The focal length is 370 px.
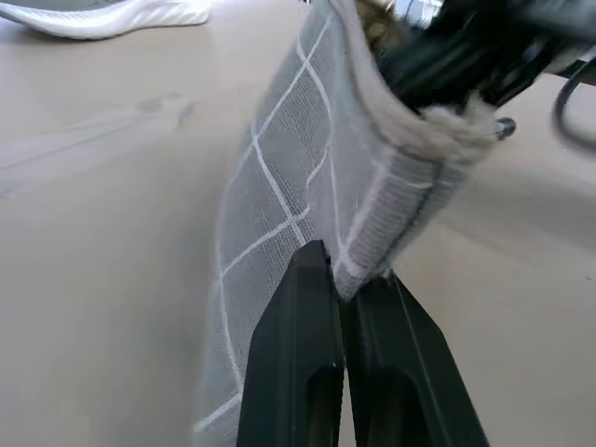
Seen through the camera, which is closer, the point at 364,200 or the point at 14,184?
the point at 364,200

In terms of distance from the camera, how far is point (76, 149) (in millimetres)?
231

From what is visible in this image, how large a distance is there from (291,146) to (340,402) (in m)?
0.090

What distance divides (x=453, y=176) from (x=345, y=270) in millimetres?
25

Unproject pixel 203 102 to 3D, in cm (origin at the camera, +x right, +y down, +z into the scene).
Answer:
(-7.6, -9.9, 29.6)

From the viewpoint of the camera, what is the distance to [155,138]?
25.0 centimetres

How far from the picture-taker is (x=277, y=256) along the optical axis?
0.115 m

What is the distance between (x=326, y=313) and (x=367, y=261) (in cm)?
1.2

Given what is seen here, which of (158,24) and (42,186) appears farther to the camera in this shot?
(158,24)

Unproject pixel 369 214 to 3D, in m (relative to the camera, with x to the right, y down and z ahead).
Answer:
(0.012, -0.002, 0.063)

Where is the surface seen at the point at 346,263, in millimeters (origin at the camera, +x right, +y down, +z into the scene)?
(9, 7, 67)

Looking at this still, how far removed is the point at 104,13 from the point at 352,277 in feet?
1.479

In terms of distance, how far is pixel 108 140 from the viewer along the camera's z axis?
0.243m

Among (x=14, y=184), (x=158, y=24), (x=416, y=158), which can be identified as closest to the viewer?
(x=416, y=158)

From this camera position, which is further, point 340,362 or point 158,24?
point 158,24

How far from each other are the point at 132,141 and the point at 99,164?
0.104 feet

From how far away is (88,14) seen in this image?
37.9 centimetres

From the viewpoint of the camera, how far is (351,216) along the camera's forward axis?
0.067 meters

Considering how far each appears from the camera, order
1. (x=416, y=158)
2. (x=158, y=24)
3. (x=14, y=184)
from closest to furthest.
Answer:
(x=416, y=158)
(x=14, y=184)
(x=158, y=24)

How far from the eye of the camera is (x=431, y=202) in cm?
6.0

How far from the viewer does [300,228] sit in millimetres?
109

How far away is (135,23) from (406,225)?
0.464 metres

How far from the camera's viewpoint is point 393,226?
0.063 metres
